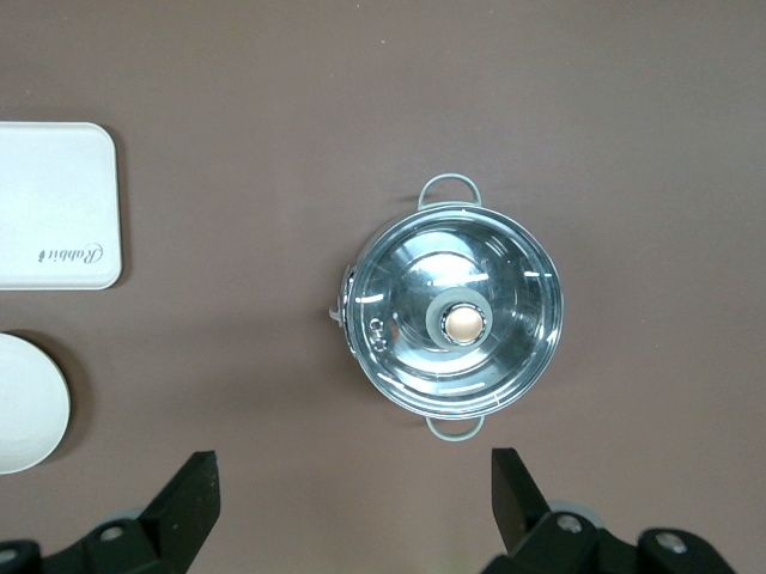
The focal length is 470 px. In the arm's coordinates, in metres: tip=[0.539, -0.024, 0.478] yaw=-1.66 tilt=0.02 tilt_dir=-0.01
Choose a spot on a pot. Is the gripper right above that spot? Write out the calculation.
Pot: at (450, 310)
Spot straight below the gripper: (374, 308)
Error right in the image ≈ 0.079 m
Error up in the image ≈ 0.009 m
Image right, in the arm's axes = (cos(yaw), sin(yaw)) = (cos(-1.66), sin(-1.66)) = (-0.089, -0.996)
Image up, in the arm's axes = (-sin(yaw), cos(yaw)) = (0.996, -0.089)
Move = error right × image right + error up × image up = 0.079 × (-0.089, -0.996) + 0.009 × (0.996, -0.089) = (0.002, -0.079) m
New position = tip + move = (0.539, -0.024) + (0.002, -0.079) = (0.541, -0.103) m
Length of the move = √(0.002² + (-0.079)²) = 0.079 m
Lined up (within 0.02 m)? 0.079 ≥ 0.02, so no
